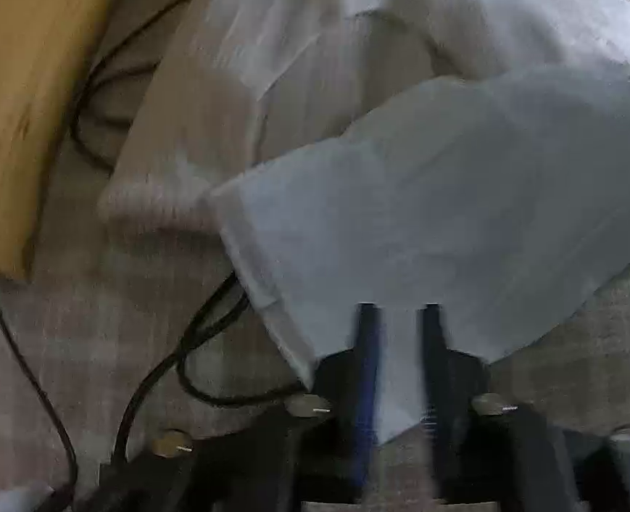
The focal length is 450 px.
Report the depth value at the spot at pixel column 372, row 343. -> 10.8 cm
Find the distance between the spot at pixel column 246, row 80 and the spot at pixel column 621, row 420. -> 25.6 cm
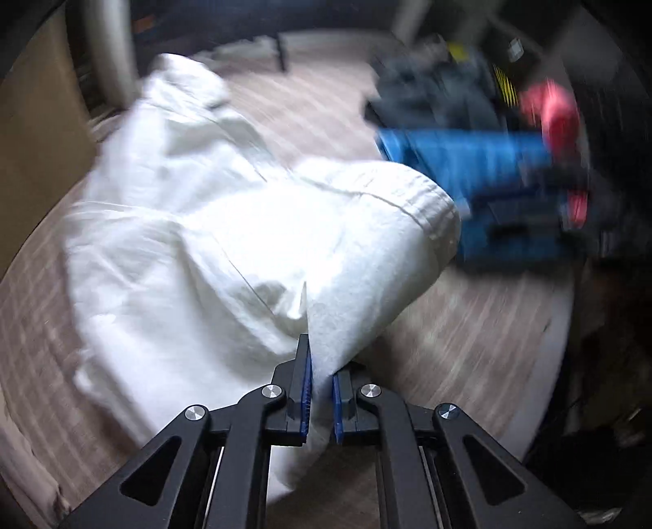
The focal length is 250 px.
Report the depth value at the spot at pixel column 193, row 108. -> 23.2 cm
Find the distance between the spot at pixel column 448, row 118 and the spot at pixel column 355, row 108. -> 12.9 cm
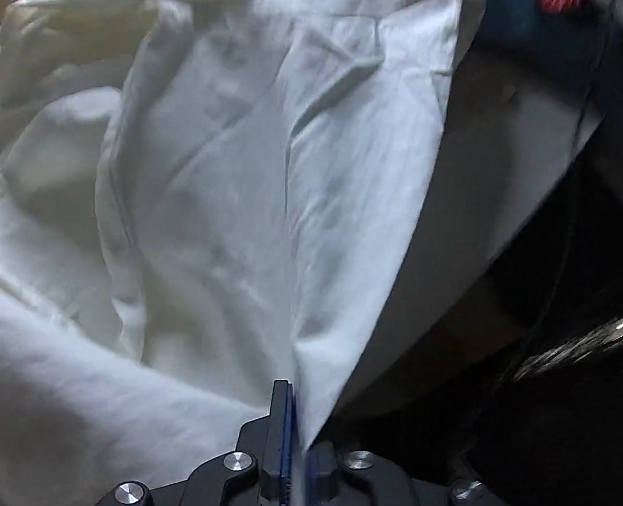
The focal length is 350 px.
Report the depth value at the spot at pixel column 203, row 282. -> 17.9 cm
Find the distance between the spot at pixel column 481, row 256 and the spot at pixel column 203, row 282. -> 15.5 cm
